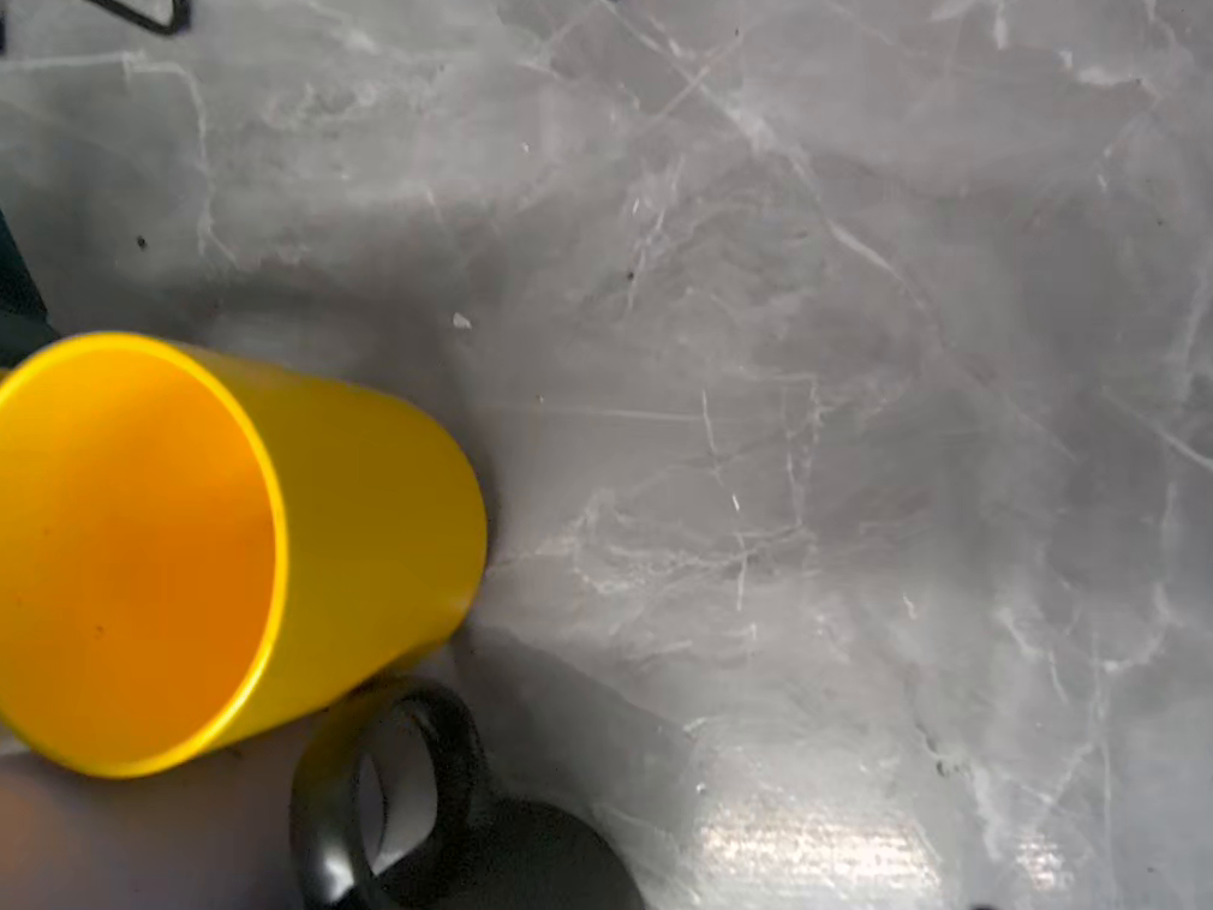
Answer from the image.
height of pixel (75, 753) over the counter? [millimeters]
95
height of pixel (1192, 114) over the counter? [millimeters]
0
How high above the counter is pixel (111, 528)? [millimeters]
61
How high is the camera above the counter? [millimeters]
232
